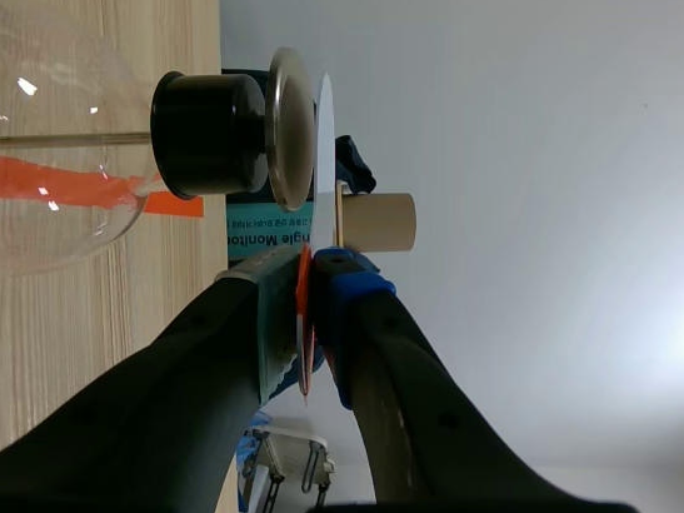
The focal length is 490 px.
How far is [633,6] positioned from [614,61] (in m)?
0.102

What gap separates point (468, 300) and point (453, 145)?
1.852ft

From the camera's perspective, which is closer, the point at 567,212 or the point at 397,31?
the point at 397,31

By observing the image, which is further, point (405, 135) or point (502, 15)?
point (405, 135)

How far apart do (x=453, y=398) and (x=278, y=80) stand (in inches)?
3.79

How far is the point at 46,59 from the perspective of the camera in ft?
0.857

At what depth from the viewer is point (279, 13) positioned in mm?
927

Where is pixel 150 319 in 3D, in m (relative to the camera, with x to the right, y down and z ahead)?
(-0.142, 0.047, 0.366)

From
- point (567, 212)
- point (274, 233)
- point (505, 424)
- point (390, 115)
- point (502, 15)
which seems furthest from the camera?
point (505, 424)

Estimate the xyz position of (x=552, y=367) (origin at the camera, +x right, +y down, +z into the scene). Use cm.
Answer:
(75.1, 39.6, 172.4)

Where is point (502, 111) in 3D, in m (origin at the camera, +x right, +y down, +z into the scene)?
(0.342, -0.309, 1.032)

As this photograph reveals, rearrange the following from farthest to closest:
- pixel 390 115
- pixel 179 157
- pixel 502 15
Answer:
pixel 390 115 → pixel 502 15 → pixel 179 157

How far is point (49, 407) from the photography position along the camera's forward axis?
0.260m

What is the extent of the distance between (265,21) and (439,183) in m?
0.530

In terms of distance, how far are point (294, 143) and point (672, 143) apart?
118.5 cm

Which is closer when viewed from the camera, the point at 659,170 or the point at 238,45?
the point at 238,45

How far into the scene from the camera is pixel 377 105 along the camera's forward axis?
1.048m

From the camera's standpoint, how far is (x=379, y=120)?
107.2cm

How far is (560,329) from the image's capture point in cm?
155.5

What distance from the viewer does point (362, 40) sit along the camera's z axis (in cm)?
95.5

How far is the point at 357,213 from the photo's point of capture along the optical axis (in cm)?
63.9

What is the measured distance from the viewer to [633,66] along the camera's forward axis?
0.935 meters

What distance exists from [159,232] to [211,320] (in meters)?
0.319
